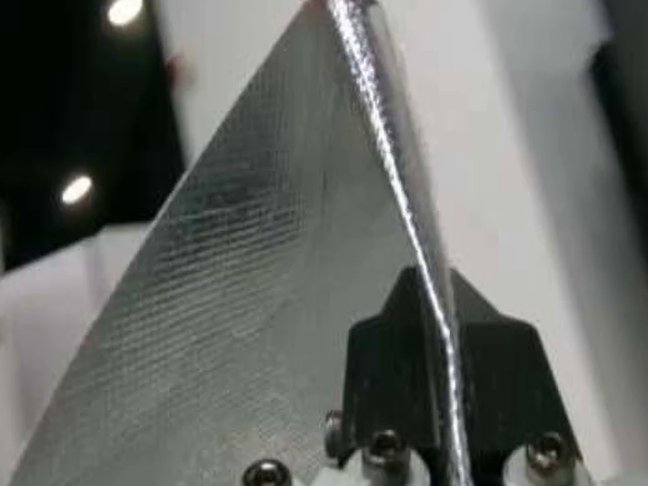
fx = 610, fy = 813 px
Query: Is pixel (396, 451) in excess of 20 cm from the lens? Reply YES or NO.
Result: NO.
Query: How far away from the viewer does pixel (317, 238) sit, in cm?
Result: About 15.9 cm.
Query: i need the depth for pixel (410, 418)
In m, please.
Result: About 0.096 m.
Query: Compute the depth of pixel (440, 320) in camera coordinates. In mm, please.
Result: About 111 mm.
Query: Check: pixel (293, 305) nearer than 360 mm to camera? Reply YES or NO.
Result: YES.
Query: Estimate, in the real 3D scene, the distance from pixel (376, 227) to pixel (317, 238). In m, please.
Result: About 0.016 m.
